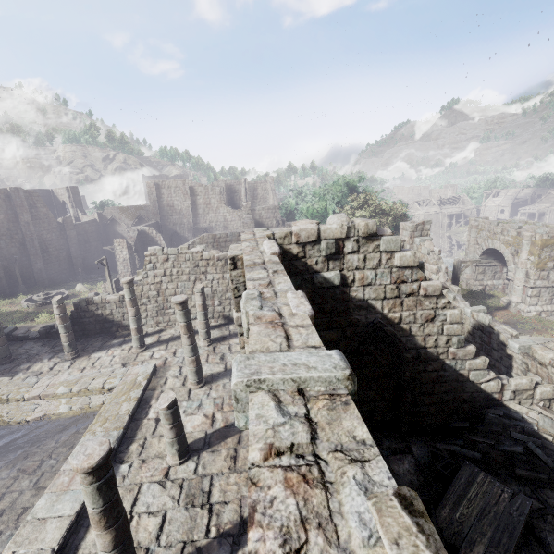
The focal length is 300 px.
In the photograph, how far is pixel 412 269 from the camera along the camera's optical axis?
26.0ft

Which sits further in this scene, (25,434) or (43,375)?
(43,375)

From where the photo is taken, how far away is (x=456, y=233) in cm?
7611

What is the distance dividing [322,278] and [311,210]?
1274 inches

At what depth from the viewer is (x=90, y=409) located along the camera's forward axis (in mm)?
12020

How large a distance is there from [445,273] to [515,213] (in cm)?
6854

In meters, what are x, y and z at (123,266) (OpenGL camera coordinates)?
(-17.17, 1.19, -32.81)

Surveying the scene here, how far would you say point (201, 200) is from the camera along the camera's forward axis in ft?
152

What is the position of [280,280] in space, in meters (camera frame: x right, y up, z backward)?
(0.05, -0.04, -4.12)

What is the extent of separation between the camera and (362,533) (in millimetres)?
1056

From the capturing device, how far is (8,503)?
27.7 feet

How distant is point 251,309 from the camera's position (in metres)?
3.15

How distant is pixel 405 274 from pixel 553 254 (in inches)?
739

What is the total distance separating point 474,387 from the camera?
936cm

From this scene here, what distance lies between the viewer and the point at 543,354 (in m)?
9.78

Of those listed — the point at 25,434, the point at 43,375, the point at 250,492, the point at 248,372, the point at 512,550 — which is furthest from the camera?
the point at 43,375

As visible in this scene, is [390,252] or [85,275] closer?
[390,252]

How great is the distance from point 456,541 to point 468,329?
9.16m

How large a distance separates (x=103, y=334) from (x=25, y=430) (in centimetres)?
713

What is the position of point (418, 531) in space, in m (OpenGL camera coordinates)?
(0.48, -0.87, -1.04)

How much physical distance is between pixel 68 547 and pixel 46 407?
23.4 feet

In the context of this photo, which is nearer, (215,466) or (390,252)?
(390,252)

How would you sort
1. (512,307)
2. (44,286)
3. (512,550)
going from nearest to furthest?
1. (512,550)
2. (512,307)
3. (44,286)
